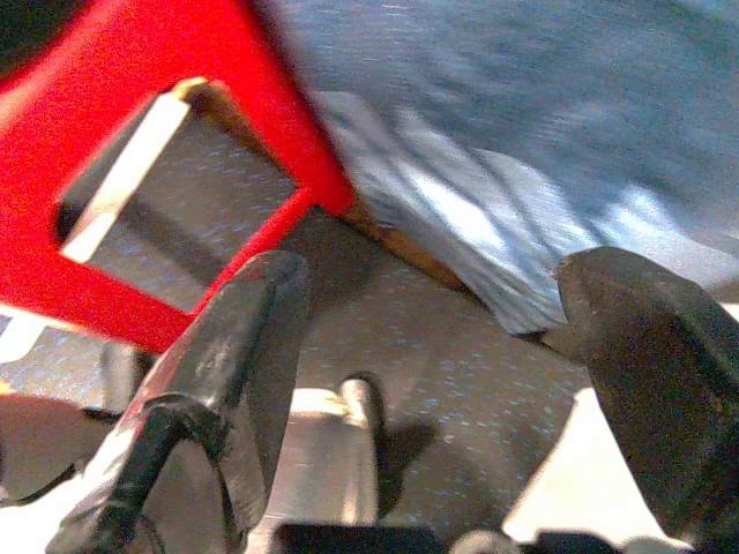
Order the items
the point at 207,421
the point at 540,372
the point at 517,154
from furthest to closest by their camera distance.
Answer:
the point at 540,372
the point at 517,154
the point at 207,421

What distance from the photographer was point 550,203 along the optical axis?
0.706ft

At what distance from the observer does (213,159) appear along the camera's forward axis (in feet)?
2.065

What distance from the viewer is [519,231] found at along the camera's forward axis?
0.258 metres

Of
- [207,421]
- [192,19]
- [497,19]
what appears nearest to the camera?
[207,421]

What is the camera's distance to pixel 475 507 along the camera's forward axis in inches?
21.42

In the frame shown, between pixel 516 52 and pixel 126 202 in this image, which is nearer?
pixel 516 52

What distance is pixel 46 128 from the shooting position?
263 millimetres

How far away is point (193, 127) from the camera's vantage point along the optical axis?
0.640 m

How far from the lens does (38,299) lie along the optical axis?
333mm

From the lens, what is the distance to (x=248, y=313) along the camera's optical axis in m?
0.068

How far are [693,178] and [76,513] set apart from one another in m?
0.185

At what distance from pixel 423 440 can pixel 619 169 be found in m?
0.465

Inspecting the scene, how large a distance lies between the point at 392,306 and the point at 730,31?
0.484 metres

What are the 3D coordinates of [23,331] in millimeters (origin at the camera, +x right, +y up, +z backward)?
(-456, -91, -621)

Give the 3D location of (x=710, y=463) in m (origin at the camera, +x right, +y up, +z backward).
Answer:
(0.046, -0.026, -0.061)

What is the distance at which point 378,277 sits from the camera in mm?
587

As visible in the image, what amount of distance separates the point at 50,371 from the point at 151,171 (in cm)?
29.7

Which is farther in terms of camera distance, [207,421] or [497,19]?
[497,19]

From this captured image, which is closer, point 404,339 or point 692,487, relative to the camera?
point 692,487

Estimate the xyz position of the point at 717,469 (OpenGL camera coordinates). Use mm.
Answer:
(46, -27, -60)

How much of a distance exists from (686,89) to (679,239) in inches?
2.96

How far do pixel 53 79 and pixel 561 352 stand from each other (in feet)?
1.771
